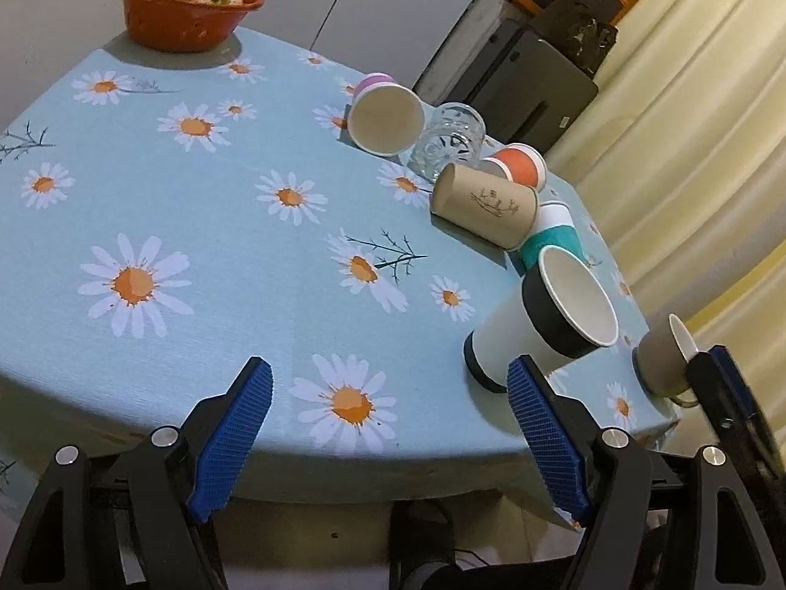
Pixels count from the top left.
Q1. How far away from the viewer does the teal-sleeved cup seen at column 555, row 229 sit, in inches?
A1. 13 inches

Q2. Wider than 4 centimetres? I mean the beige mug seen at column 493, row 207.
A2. yes

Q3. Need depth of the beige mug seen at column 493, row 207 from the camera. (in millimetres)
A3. 326 millimetres

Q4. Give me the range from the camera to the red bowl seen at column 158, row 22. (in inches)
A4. 10 inches

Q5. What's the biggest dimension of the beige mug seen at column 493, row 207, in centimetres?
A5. 10 centimetres

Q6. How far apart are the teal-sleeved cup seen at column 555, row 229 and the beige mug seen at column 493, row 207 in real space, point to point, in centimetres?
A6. 7 centimetres

